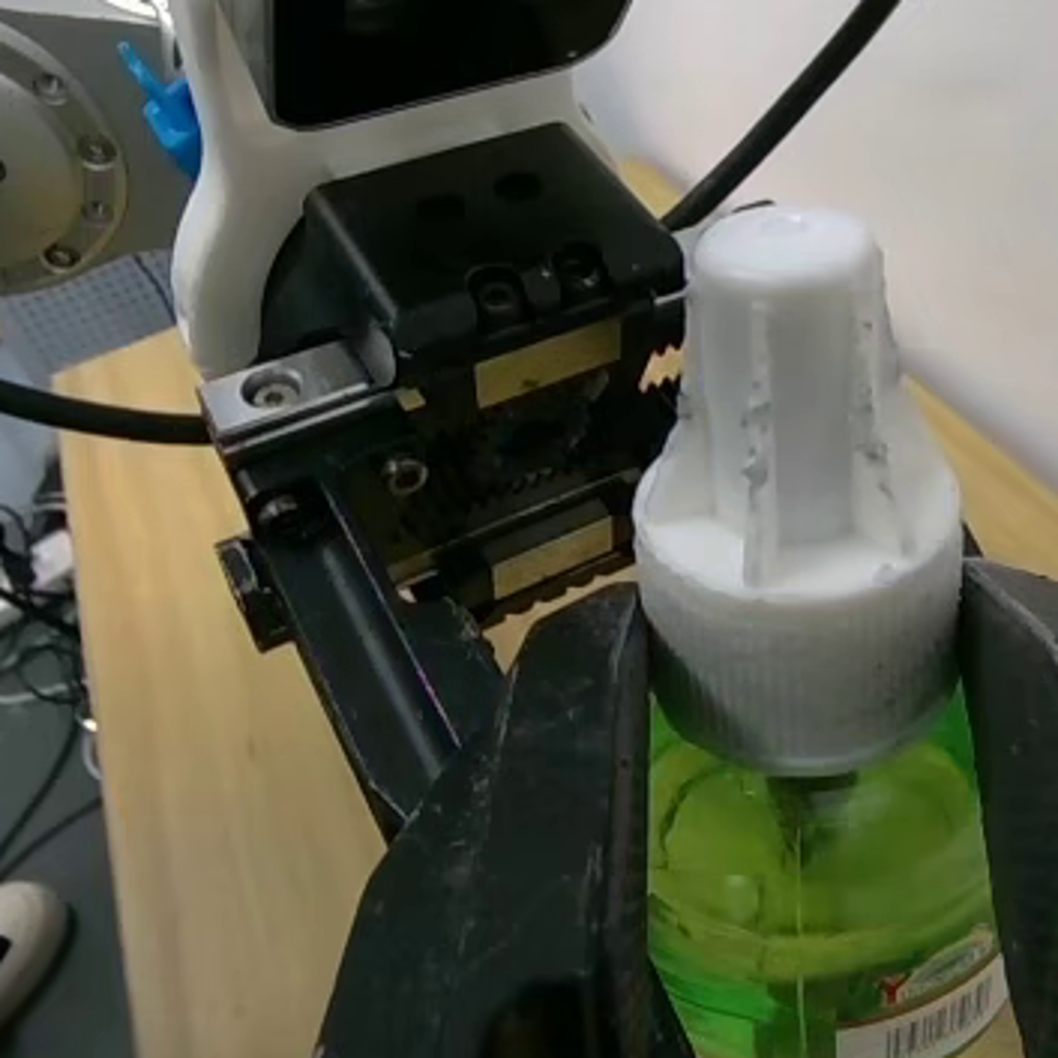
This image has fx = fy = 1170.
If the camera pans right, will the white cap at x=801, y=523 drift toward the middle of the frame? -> Yes
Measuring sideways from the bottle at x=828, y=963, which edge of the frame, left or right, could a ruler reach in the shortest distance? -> Right
